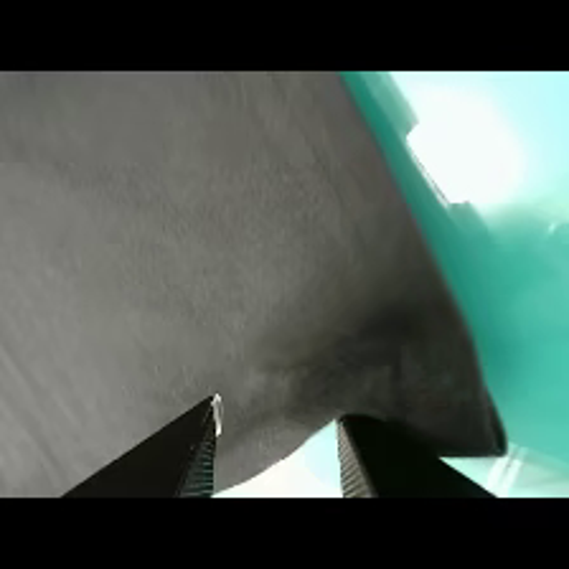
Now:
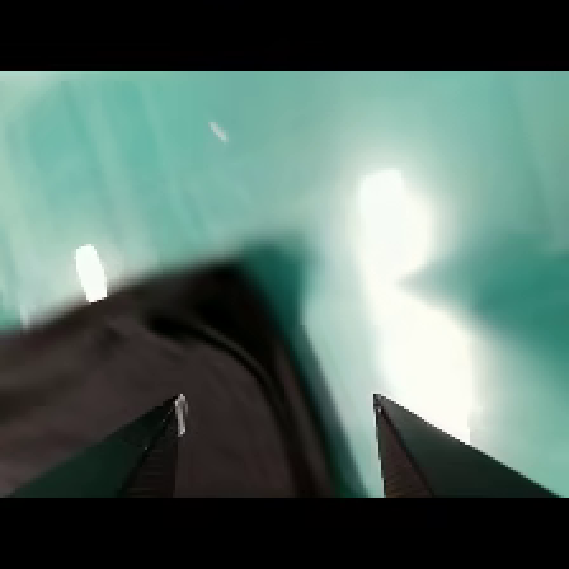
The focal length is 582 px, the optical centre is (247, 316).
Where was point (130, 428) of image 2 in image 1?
on the gripper
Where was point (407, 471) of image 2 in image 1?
on the gripper
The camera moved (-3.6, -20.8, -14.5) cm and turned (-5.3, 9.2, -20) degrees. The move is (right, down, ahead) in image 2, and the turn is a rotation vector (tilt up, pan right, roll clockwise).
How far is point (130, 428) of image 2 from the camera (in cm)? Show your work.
Same point in image 1: it moves with the camera, so can't triangulate
Estimated depth ≈ 14.2 cm
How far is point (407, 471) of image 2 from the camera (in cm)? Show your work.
Same point in image 1: it moves with the camera, so can't triangulate
Estimated depth ≈ 13.6 cm
